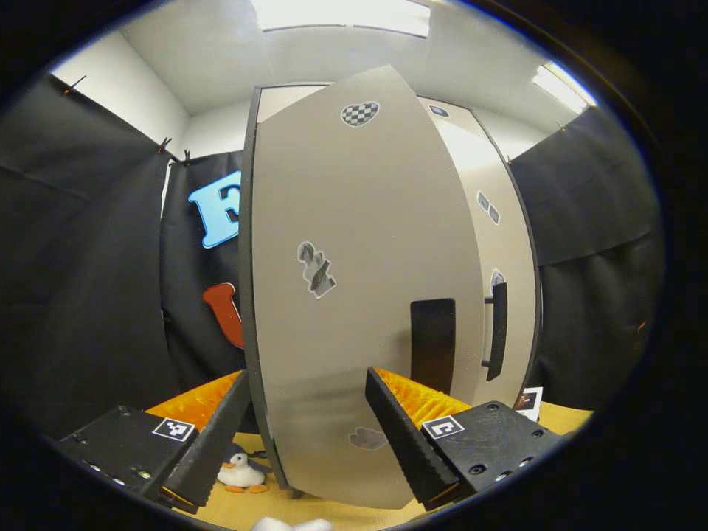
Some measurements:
Is it the spot at pixel (259, 260) or the spot at pixel (177, 331) that's closer to the camera? Tell me briefly. The spot at pixel (259, 260) is closer.
The spot at pixel (391, 194) and the spot at pixel (294, 146): how much farther off is the second one (centimetres)? Tell me briefly. The spot at pixel (294, 146) is 5.1 cm farther back.
What distance separates the spot at pixel (279, 251) from the camera (centimetres)? Tell me briefly. Somewhere near 26.1 cm.
If I'm looking through this camera, how far away is the spot at pixel (324, 188) (centimetres)? Tell me briefly. About 24.7 cm.
